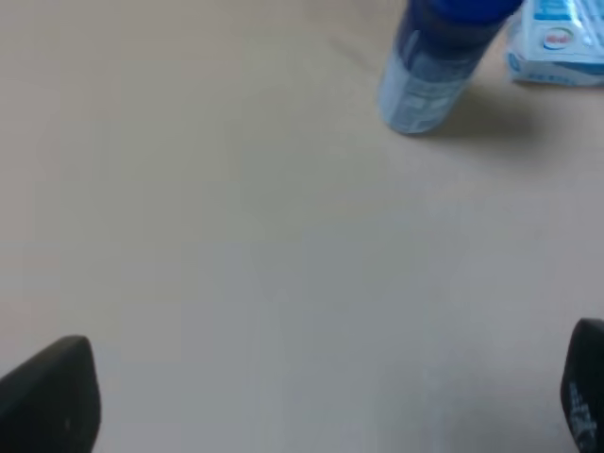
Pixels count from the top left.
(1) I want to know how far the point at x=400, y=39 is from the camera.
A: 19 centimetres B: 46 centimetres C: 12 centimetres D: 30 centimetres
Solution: D
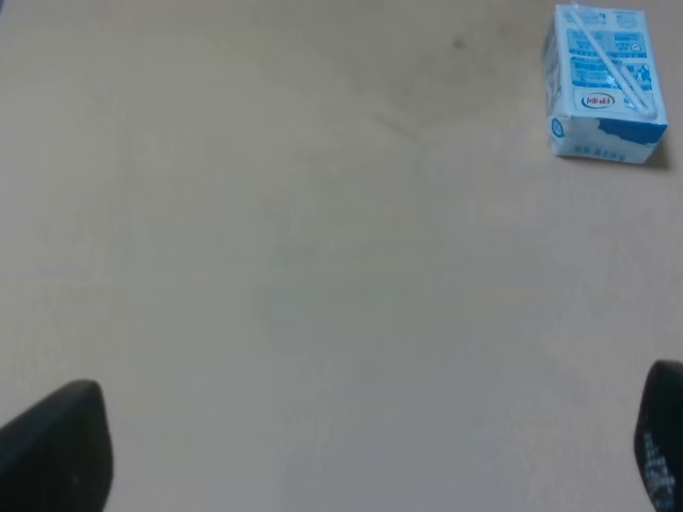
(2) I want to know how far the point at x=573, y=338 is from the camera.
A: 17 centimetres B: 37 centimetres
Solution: B
